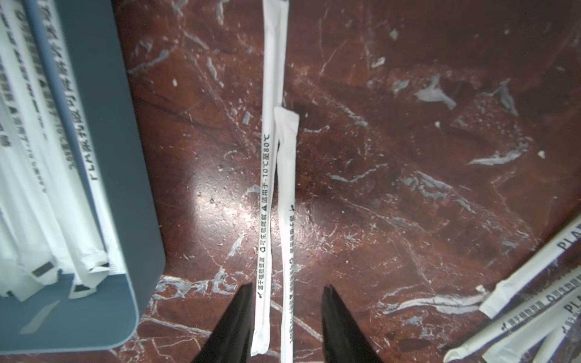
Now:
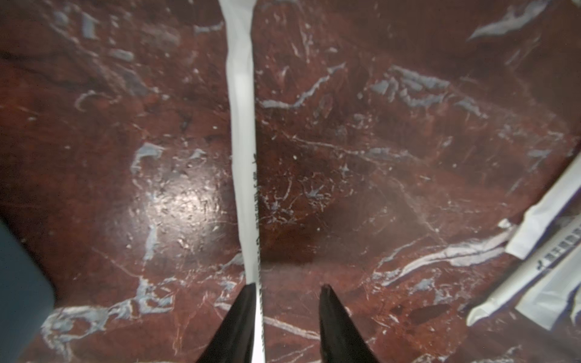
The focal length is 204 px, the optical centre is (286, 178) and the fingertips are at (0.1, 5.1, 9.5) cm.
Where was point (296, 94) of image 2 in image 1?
[353, 175]
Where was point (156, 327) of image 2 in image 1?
[218, 304]
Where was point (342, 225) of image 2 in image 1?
[364, 262]
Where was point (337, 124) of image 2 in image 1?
[374, 197]
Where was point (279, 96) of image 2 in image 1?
[342, 174]
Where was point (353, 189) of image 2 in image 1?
[376, 240]
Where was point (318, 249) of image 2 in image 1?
[343, 275]
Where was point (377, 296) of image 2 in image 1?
[378, 321]
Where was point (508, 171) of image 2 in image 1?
[486, 252]
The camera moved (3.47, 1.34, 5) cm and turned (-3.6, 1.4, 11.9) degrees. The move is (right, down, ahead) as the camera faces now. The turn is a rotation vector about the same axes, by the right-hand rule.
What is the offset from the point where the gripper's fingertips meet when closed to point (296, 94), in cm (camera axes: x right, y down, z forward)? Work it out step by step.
Match in image 1: (353, 175)
Lens distortion: small, but non-square pixels can throw off triangulation
Depth ≈ 8.6 cm
Right of the camera ≈ 0.4 cm
Down from the camera ≈ -3.3 cm
Offset = (right, down, depth) − fingertips = (0.4, -3.3, 8.6) − (0.1, 5.1, 9.5) = (0.3, -8.4, -0.9) cm
Would closing now pinch that exact spot? no
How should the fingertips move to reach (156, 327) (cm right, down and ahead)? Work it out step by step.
Match in image 1: (218, 304)
Lens distortion: small
Corrected for the turn = (218, 304) rotated by (3.6, -1.4, -11.9) degrees = (241, 299)
Shift in x = 241 − 156 = 85 px
Pixels from centre = 241 − 286 = -45 px
Depth = (focal length × move right − pixels from centre × move ahead) / shift = (204 × 3.47 − (-45) × 5) / 85 = (707.88 − (-225)) / 85 = 932.88 / 85 = 11.0 cm
Right of the camera ≈ -7.0 cm
Down from the camera ≈ 7.5 cm
Offset = (right, down, depth) − fingertips = (-7.0, 7.5, 11.0) − (0.1, 5.1, 9.5) = (-7.1, 2.4, 1.5) cm
Would closing now pinch that exact spot? no
